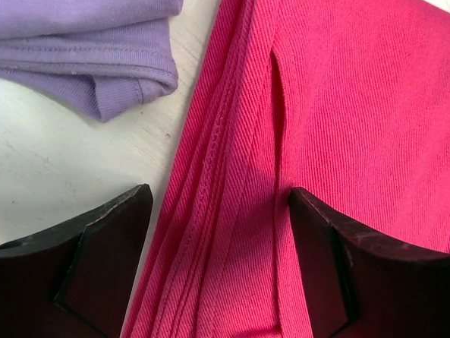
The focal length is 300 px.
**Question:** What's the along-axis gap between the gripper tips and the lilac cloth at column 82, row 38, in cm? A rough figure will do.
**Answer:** 3

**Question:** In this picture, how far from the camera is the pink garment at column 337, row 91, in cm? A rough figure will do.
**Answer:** 14

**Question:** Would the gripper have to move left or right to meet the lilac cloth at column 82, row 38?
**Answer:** left

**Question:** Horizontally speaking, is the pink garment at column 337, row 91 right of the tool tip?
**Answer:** yep

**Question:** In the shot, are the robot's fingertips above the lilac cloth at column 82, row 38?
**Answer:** nope

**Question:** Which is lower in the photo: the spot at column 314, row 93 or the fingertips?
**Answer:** the fingertips

